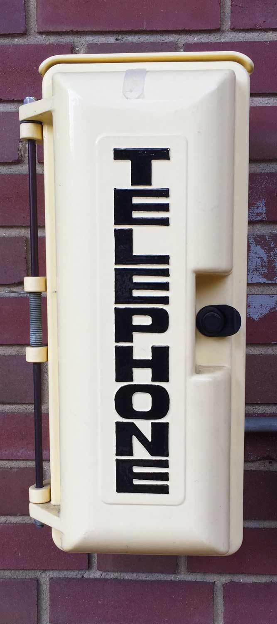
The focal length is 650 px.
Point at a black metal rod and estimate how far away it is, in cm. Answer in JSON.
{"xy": [35, 271], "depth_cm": 66.5}
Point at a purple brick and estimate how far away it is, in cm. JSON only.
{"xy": [130, 47], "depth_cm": 73.6}
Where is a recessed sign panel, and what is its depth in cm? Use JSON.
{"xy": [143, 317], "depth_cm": 60.4}
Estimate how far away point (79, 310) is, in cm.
60.9
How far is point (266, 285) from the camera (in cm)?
76.5
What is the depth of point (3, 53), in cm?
74.9
